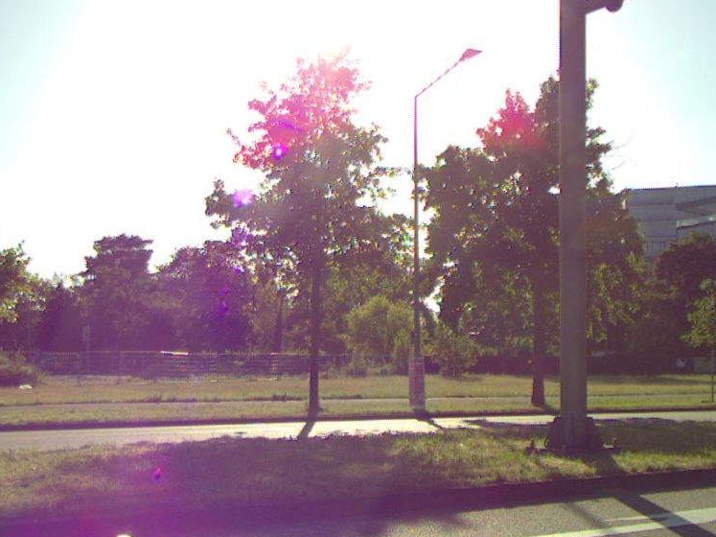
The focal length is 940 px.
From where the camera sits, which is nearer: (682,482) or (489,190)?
(682,482)

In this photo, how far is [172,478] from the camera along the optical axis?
26.8 ft

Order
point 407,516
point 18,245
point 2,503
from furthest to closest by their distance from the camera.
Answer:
point 18,245 → point 407,516 → point 2,503

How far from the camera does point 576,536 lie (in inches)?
302

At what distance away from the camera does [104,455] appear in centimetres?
986

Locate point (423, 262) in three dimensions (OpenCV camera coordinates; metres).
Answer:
(2.07, -0.18, 32.26)

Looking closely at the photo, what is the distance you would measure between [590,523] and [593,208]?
2475 cm

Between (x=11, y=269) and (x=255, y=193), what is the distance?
8.14m

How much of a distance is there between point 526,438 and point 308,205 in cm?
1404

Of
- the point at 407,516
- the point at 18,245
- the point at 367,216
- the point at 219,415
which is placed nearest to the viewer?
the point at 407,516

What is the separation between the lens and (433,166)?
3361cm

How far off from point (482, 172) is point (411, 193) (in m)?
4.29

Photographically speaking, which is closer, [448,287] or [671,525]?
[671,525]

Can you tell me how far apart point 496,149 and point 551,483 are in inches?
887

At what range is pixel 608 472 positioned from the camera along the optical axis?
1078cm

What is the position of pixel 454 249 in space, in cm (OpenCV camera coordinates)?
(300, -55, 3142)

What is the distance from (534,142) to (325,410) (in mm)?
11577

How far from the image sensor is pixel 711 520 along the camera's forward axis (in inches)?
342

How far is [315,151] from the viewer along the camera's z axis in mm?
25727

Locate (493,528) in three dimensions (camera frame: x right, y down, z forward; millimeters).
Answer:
(1085, 2053, 7867)

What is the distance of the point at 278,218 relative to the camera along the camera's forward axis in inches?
1107

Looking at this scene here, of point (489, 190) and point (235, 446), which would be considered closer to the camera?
point (235, 446)

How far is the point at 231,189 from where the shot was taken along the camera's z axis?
2719cm
